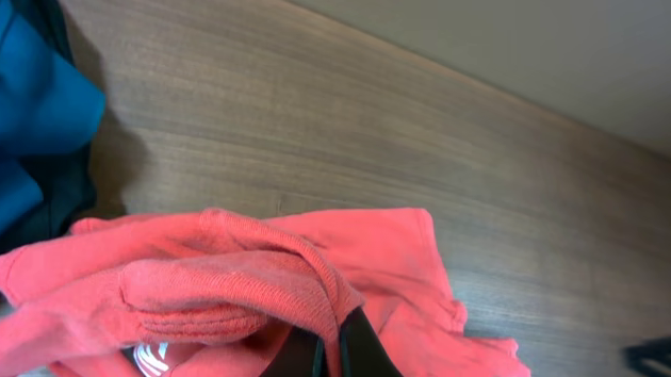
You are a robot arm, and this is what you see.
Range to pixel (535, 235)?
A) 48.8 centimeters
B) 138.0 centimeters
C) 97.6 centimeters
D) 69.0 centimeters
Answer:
A
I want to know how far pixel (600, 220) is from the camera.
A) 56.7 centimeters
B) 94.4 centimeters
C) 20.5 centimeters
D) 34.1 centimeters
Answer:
A
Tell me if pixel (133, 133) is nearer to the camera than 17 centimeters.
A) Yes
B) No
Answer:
B
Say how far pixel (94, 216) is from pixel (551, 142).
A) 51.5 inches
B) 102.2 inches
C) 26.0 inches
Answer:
C
